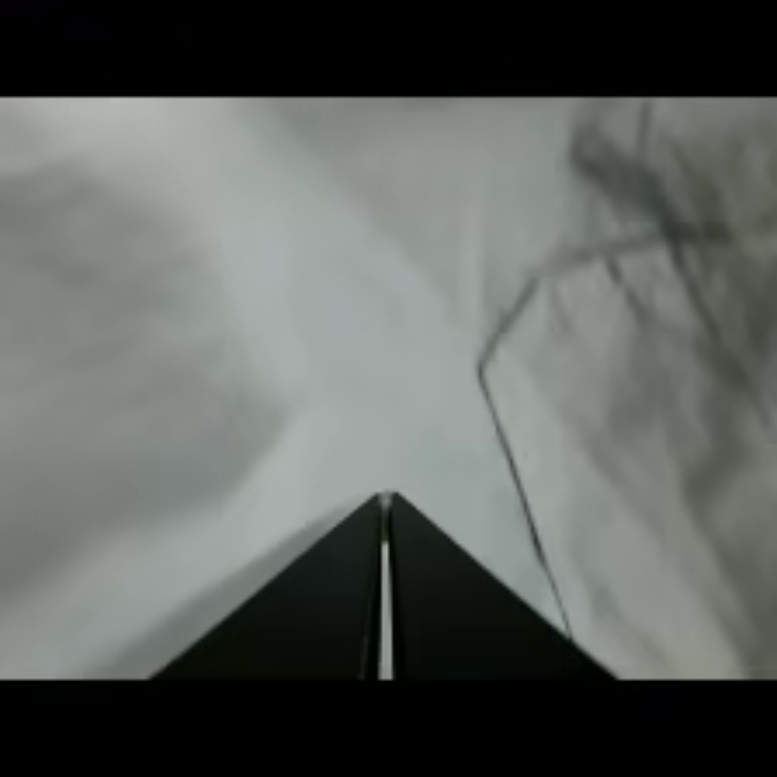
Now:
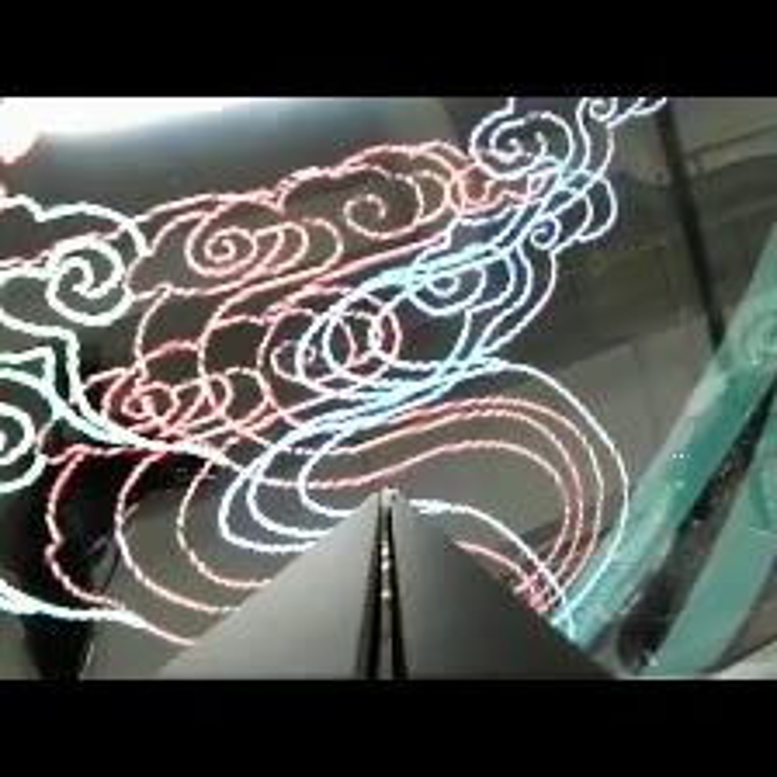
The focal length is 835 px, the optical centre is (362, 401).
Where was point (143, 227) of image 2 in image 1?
out of view
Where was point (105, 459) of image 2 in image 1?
out of view
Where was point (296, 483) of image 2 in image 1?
out of view
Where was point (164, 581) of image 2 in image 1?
out of view
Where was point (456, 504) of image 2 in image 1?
out of view
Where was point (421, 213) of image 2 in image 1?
out of view
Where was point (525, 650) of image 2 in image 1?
on the gripper
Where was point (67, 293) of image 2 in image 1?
out of view
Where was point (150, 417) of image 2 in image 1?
out of view
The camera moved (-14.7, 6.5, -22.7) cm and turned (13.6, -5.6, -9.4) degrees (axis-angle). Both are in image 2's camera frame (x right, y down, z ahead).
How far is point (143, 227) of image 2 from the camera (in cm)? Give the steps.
Same point in image 1: out of view, so can't triangulate
Depth by eye ≈ 35.4 cm
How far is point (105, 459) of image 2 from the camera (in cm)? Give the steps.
Same point in image 1: out of view, so can't triangulate
Depth by eye ≈ 35.0 cm
